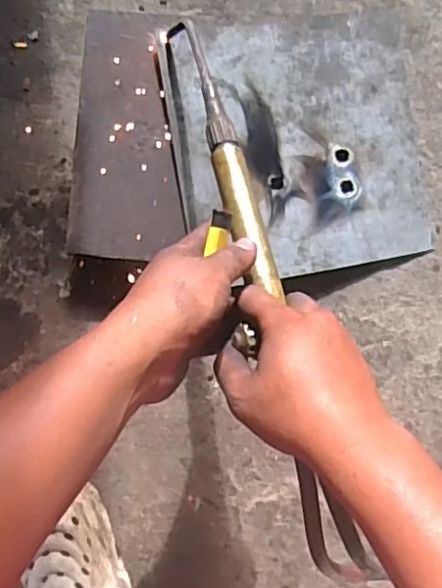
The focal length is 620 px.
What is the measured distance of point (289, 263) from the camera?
0.660 meters

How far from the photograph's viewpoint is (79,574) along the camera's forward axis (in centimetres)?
61.3

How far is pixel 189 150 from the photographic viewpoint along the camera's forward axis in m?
0.640

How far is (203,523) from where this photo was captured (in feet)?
2.255

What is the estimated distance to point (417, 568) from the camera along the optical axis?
1.130 feet

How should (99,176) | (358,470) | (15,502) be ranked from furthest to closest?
(99,176)
(358,470)
(15,502)

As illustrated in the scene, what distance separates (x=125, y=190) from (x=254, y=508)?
0.373 m

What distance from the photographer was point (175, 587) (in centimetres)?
68.8

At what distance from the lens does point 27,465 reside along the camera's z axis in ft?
0.991

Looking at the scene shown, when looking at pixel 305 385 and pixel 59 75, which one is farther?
pixel 59 75

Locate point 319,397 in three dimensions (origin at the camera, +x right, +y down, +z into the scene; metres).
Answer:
(0.062, 0.066, 0.395)

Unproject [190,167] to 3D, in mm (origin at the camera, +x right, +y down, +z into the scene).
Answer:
(-31, -131, 640)

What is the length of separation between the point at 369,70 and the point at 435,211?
0.559 ft

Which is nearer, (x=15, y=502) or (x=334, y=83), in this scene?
(x=15, y=502)

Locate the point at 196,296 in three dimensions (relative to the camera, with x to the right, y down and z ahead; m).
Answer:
(-0.015, 0.002, 0.388)

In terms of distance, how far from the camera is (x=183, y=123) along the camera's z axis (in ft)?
2.095

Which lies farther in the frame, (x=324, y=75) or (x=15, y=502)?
(x=324, y=75)

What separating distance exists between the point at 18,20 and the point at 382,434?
60.7 cm

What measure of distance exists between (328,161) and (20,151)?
0.345 metres

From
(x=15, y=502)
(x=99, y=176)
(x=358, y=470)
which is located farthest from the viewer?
(x=99, y=176)

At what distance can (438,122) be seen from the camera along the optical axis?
0.690 m

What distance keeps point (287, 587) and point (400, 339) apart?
0.301 m

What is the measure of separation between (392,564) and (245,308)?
0.615ft
